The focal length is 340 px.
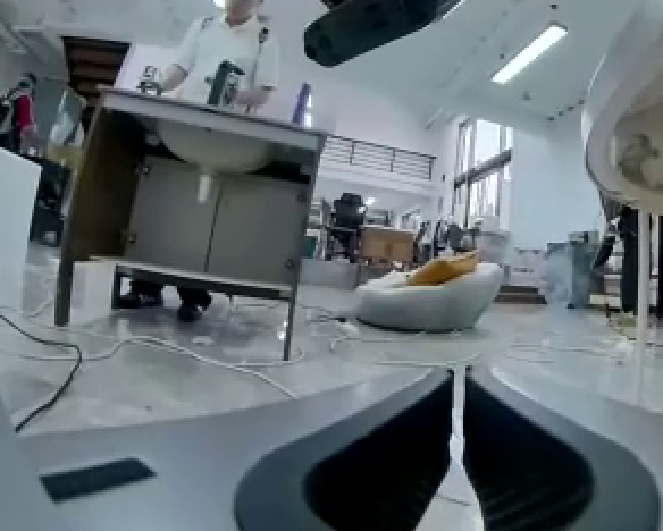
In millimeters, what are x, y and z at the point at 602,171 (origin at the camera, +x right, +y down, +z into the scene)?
(219, -74, 214)

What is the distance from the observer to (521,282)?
13.820 feet

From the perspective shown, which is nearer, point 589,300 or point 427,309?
point 427,309

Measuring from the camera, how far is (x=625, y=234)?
6.451 ft

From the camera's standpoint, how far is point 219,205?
157.3 centimetres

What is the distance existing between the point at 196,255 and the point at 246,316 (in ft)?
1.422

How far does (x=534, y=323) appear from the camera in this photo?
2.152m

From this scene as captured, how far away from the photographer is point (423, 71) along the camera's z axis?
4014 millimetres

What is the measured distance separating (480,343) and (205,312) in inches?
53.06

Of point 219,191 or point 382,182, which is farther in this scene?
point 382,182

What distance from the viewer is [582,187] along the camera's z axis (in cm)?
373.3

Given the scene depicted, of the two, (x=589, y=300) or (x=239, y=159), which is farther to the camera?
(x=589, y=300)

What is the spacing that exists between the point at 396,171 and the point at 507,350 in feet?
19.951

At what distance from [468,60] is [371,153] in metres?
3.627

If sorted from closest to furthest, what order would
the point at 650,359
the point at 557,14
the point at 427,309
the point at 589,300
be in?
the point at 650,359 < the point at 427,309 < the point at 557,14 < the point at 589,300

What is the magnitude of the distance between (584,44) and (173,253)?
4081 millimetres

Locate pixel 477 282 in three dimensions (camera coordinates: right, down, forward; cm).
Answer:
(77.8, 11.2, 176.1)

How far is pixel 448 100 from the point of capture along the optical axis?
4.353 m

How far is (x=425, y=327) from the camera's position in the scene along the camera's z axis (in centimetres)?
176.4

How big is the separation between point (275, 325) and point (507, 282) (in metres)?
3.726

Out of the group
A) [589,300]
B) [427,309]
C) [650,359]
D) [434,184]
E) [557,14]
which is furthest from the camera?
[434,184]

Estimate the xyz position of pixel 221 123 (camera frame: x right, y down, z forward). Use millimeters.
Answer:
(-377, -440, 1103)

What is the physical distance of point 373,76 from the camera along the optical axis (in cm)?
434.8
